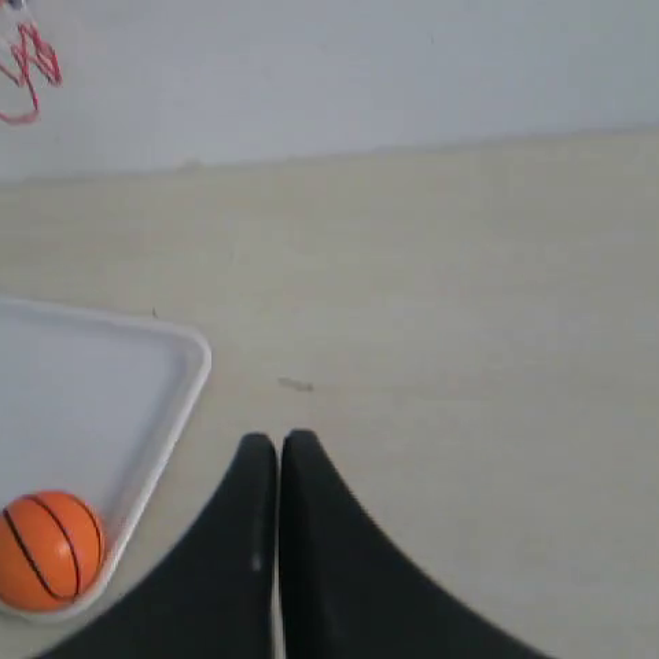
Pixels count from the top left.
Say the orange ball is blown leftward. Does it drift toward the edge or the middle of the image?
the edge
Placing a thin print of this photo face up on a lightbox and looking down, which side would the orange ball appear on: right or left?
left
